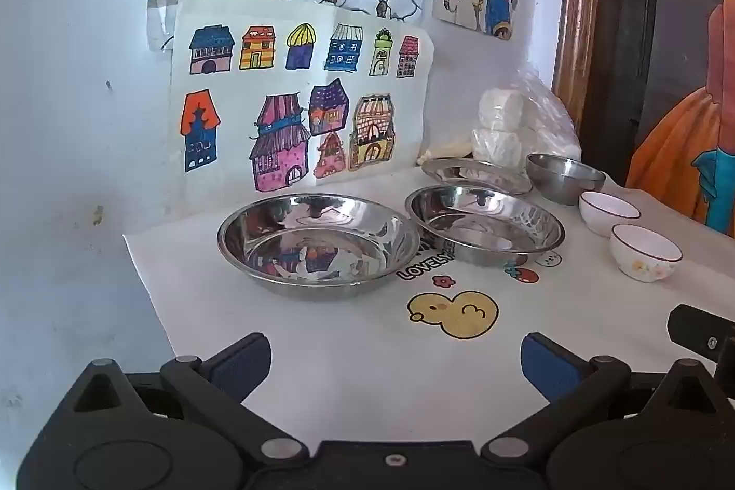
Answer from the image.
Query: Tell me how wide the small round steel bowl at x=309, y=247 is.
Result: 0.155m.
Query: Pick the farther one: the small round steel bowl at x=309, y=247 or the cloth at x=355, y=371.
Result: The small round steel bowl.
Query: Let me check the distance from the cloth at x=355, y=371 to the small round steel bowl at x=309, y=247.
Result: 0.143m.
